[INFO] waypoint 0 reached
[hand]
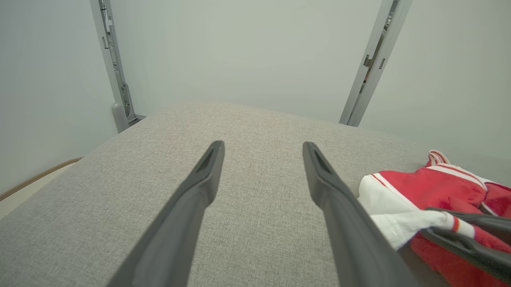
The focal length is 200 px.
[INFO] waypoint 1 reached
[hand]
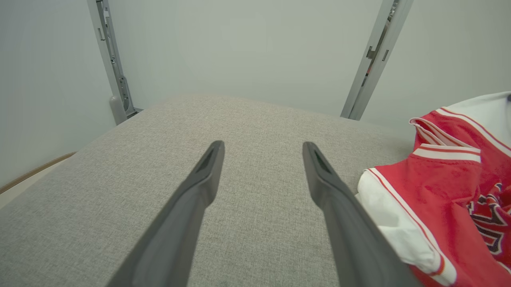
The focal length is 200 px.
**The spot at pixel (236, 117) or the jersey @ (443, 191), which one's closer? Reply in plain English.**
From the camera's viewpoint, the closer of the jersey @ (443, 191) and the spot at pixel (236, 117) is the jersey @ (443, 191).

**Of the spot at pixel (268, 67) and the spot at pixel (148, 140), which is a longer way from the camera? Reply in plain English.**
When the spot at pixel (268, 67) and the spot at pixel (148, 140) are compared by camera distance, the farther is the spot at pixel (268, 67).

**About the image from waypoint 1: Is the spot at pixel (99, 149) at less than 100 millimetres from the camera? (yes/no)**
no

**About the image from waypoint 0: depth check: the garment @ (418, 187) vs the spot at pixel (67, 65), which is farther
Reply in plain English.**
Between the garment @ (418, 187) and the spot at pixel (67, 65), the one lying at greater depth is the spot at pixel (67, 65).

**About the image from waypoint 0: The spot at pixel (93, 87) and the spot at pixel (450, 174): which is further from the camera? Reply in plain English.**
Seen from the camera, of the spot at pixel (93, 87) and the spot at pixel (450, 174) the further one is the spot at pixel (93, 87).

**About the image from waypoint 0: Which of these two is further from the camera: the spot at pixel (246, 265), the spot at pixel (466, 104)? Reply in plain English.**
Comparing the spot at pixel (246, 265) with the spot at pixel (466, 104), the object at greater depth is the spot at pixel (466, 104).

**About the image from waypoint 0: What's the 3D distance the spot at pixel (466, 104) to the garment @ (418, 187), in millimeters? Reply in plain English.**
Taking depth into account, the spot at pixel (466, 104) and the garment @ (418, 187) are 677 millimetres apart.

